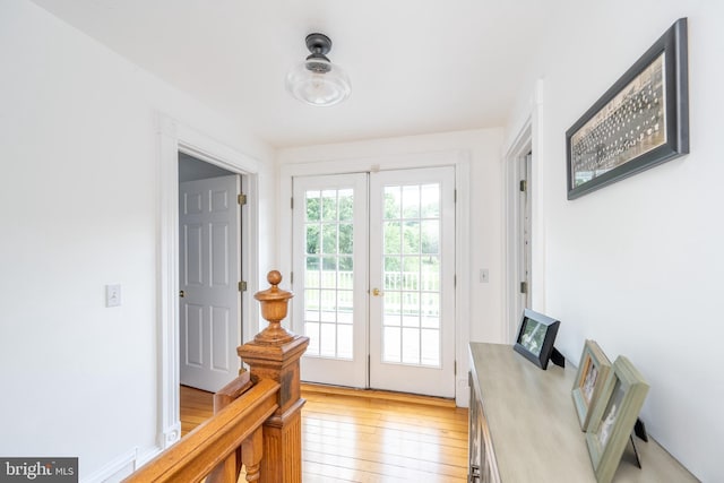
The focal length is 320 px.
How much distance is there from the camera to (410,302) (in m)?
2.76

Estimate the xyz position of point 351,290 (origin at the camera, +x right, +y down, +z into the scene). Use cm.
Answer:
(-10, 44, 290)

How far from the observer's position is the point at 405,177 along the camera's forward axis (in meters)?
2.76

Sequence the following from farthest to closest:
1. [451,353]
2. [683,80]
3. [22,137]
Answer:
1. [451,353]
2. [22,137]
3. [683,80]

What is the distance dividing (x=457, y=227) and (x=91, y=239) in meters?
2.35

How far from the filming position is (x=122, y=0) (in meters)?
1.25

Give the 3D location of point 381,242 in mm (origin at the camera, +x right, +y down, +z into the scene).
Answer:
(175, 10, 2816)

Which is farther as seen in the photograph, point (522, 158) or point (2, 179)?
point (522, 158)

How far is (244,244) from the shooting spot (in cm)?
277

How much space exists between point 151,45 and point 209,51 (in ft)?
0.88

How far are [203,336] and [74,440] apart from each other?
1526 mm

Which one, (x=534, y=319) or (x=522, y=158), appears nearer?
(x=534, y=319)

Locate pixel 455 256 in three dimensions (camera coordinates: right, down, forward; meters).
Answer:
(0.77, 0.12, 2.64)

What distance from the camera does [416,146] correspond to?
275 centimetres

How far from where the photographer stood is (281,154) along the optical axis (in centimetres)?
308

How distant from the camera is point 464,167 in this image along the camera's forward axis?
2607 mm

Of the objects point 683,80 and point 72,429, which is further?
point 72,429

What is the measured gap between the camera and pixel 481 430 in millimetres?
905

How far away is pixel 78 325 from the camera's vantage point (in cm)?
142

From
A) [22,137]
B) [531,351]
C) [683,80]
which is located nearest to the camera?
[683,80]

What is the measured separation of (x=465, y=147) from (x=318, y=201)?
1377 millimetres

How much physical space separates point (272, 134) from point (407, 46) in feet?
5.07

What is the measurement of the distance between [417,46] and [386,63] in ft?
0.65
